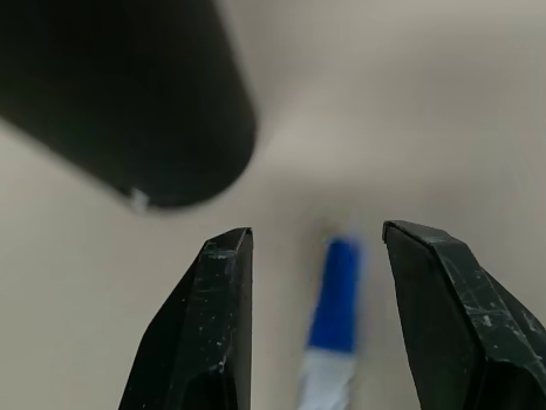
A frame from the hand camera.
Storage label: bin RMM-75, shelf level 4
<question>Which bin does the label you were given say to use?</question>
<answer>The label says to use bin RMM-75.</answer>
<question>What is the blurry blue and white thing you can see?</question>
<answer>It is a slim object that looks like a pen or marker.</answer>
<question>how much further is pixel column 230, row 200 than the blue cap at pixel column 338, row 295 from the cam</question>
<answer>0.021 m</answer>
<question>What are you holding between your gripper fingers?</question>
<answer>Nothing; the gripper is open.</answer>
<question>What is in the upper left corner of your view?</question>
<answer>It is a dark, rounded, cylinder-like object, out of focus.</answer>
